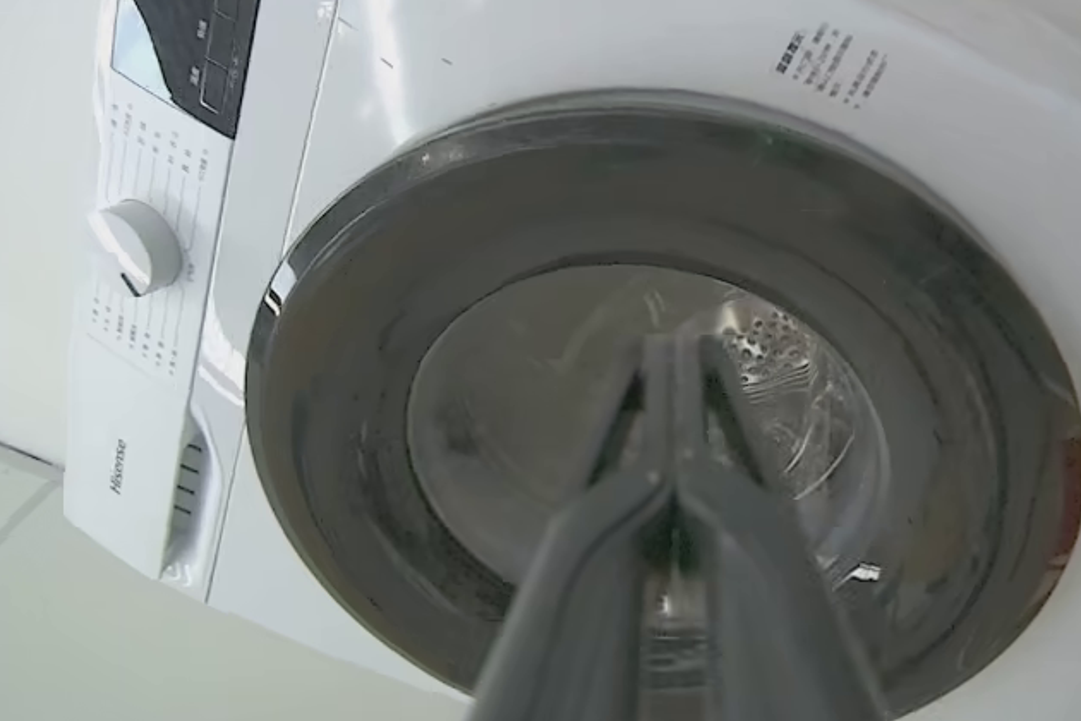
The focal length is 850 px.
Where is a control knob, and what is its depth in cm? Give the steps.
Pixel: (141, 244)
Opposite edges: (113, 203), (167, 285)
Span in the image = √((167 - 113)² + (285 - 203)²) = 98 px
Actual span ≈ 5.4 cm
Depth = focal length · actual span / span in the image = 850 · 5.4 / 98 = 46.8 cm
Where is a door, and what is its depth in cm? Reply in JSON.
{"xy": [942, 388], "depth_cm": 44.6}
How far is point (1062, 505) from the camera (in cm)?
46.1
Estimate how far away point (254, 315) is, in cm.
50.9
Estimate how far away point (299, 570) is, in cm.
62.0
